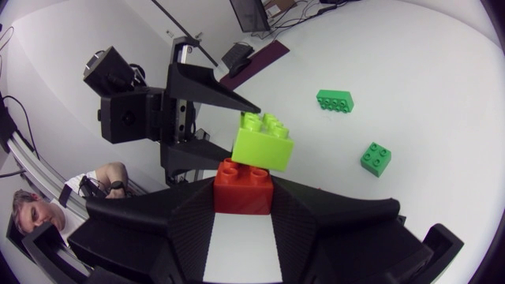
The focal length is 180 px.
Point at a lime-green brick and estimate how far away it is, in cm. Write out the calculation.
Pixel: (263, 145)
Edges: (237, 134), (292, 147)
Size in pixels = sqrt((292 - 237)**2 + (147 - 134)**2) = 57 px
Physical size ~ 3.0 cm
Distance from the camera = focal length * physical size / size in pixels = 180 * 3.0 / 57 = 9.5 cm
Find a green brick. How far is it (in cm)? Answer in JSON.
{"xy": [375, 158], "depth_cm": 17.2}
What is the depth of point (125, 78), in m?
0.175
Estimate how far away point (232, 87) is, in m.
0.697
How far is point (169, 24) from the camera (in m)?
2.229
